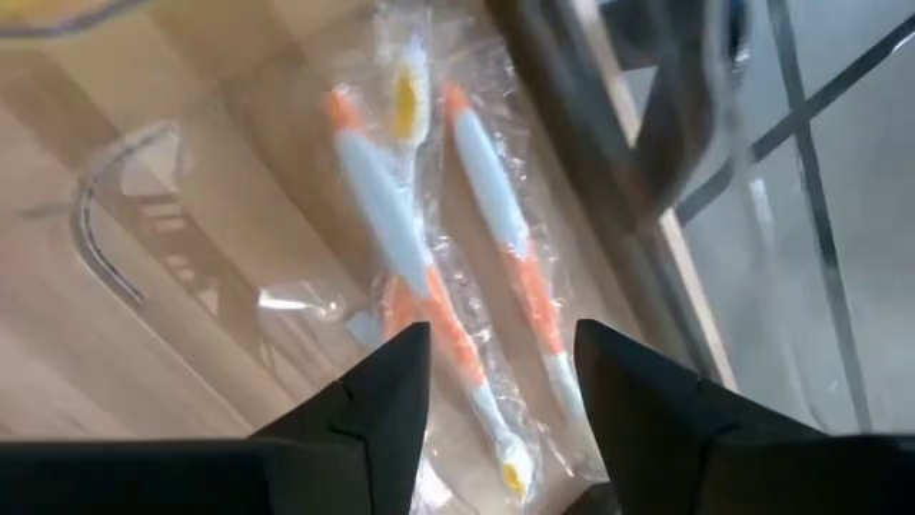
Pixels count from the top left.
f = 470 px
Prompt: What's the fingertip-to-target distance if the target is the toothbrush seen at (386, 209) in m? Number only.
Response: 0.064

